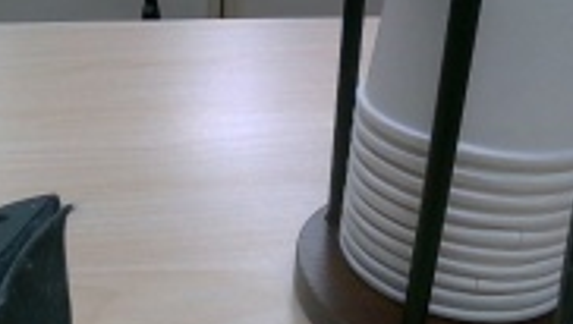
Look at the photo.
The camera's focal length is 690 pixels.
1. Out of the surface at (x=225, y=61) and the surface at (x=275, y=250), which one is the farther away?
The surface at (x=225, y=61).
2. Quick check: how far is the surface at (x=492, y=51) from the surface at (x=199, y=275)?
Approx. 121 millimeters.
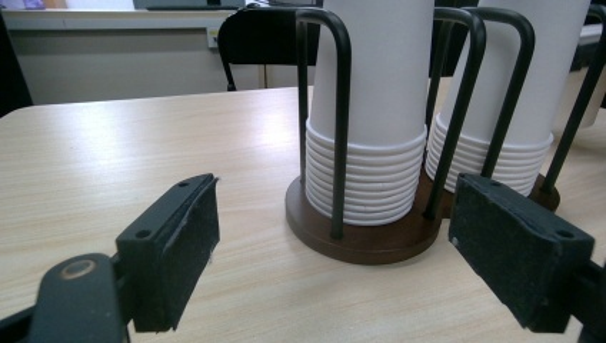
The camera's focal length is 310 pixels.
3. Out of the surface at (x=10, y=126) and the surface at (x=133, y=16), which one is the farther away?
The surface at (x=133, y=16).
4. Quick check: how far is the surface at (x=217, y=320) from the surface at (x=10, y=126)?
Approx. 402 millimeters.
